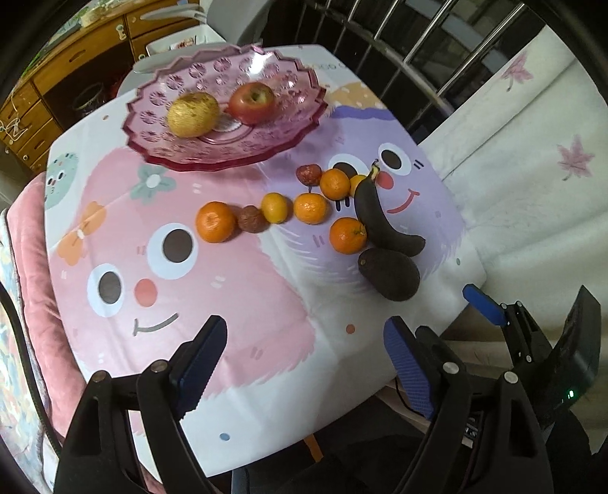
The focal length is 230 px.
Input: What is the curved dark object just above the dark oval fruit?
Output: A blackened banana
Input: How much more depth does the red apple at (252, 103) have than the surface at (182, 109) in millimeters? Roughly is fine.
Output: 34 mm
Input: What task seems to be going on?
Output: The robot seems to be sorting or moving fruit between the table and the pink bowl.
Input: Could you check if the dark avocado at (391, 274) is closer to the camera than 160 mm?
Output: nope
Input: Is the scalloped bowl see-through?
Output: Yes, it is.
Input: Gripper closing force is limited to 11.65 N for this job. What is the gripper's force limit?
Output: The gripper's closing force limit is 11.65 N.
